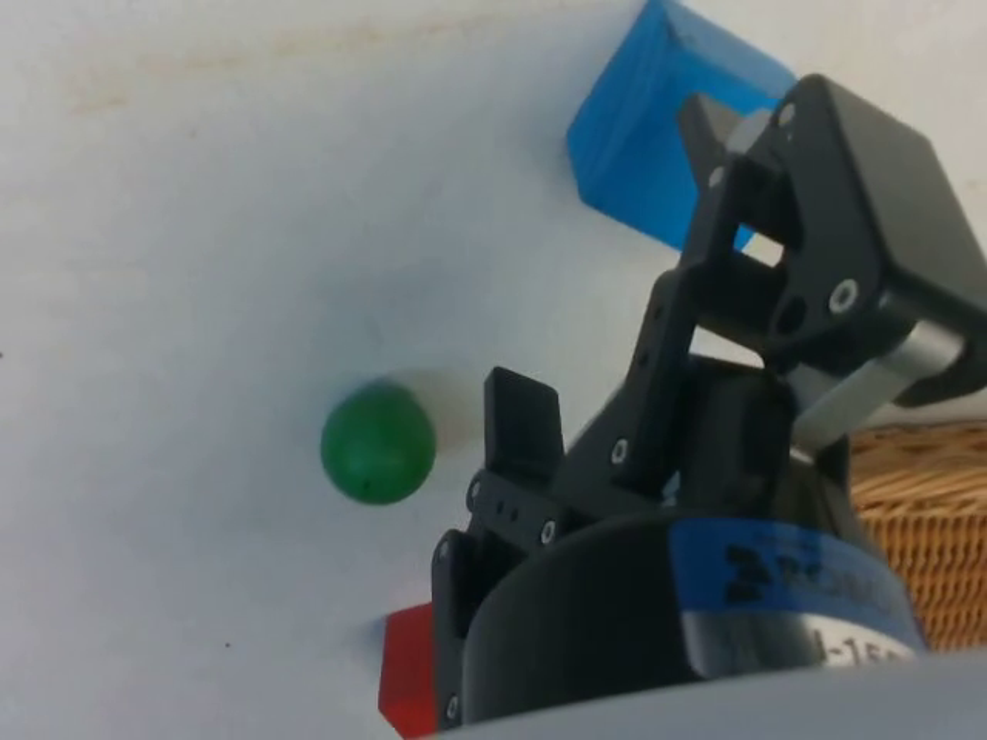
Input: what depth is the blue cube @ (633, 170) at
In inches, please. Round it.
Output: 10 inches
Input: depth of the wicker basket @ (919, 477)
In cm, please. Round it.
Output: 36 centimeters
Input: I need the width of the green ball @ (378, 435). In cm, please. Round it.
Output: 4 centimeters
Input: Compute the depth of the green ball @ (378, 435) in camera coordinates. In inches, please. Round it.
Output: 13 inches
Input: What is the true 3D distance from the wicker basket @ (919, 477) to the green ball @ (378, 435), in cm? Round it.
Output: 21 centimeters
